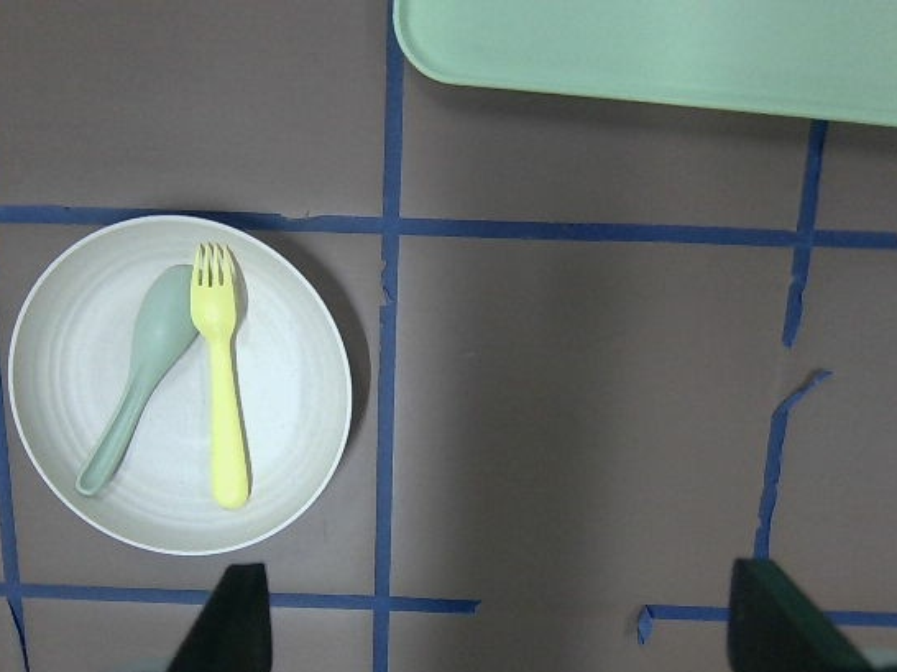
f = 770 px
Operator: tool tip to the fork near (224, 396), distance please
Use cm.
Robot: The fork near (224, 396) lies roughly 33.1 cm from the fingertips.
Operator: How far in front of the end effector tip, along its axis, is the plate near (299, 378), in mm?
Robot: The approach-axis offset between the TCP and the plate near (299, 378) is 306 mm.
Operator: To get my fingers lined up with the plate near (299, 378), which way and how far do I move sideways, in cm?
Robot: Measured sideways from the fingers, the position of the plate near (299, 378) is 10.5 cm to the left.
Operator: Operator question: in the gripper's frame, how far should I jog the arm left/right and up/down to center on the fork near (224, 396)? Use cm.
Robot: The alignment correction needed for the fork near (224, 396) in the gripper's own frame is 14.8 cm to the left and 2.6 cm down.
